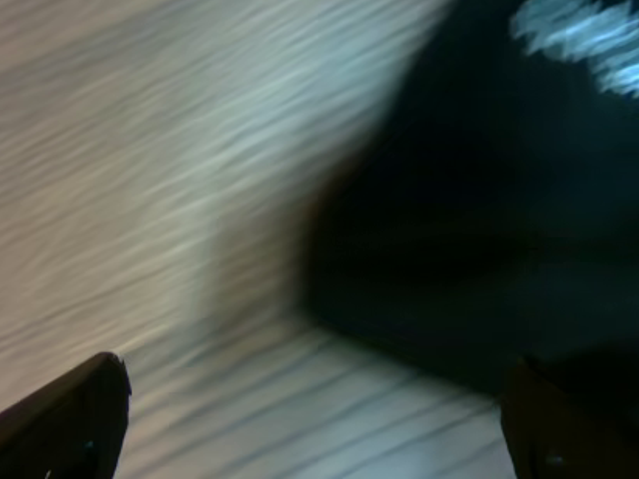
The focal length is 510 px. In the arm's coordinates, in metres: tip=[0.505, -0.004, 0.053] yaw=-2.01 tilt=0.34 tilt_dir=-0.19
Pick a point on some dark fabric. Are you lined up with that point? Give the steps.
Dark fabric: pixel (563, 222)
Spot straight below the gripper: (330, 293)
Error right in the picture ≈ 0.066 m
Error up in the picture ≈ 0.023 m
Picture right, in the arm's axes = (cos(yaw), sin(yaw)) = (cos(-2.01), sin(-2.01)) = (-0.425, -0.905)
Picture up, in the arm's axes = (-sin(yaw), cos(yaw)) = (0.905, -0.425)
Move = error right × picture right + error up × picture up = 0.066 × (-0.425, -0.905) + 0.023 × (0.905, -0.425) = (-0.007, -0.070) m
Target = tip + move = (0.505, -0.004) + (-0.007, -0.070) = (0.498, -0.074) m
Distance to move = √((-0.007)² + (-0.070)²) = 0.070 m
Lined up (within 0.02 m)? 0.070 ≥ 0.02, so no
